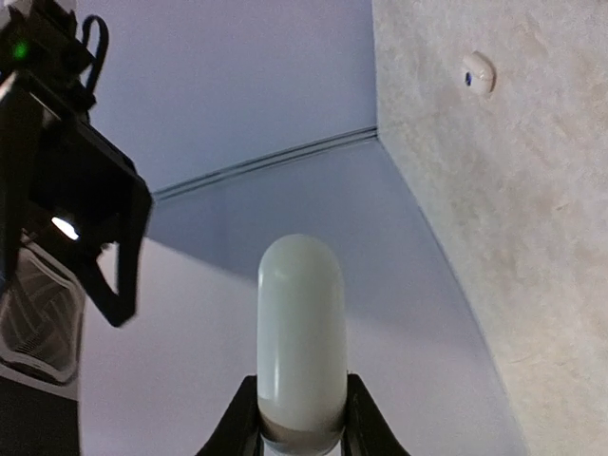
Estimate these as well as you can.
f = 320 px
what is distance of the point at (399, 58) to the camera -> 56.6 centimetres.
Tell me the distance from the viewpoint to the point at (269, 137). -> 90.0 centimetres.
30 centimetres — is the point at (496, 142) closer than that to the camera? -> No.
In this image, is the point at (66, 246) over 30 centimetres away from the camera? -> No.
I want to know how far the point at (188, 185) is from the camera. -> 96.0 centimetres.
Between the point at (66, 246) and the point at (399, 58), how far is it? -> 62.8 centimetres.
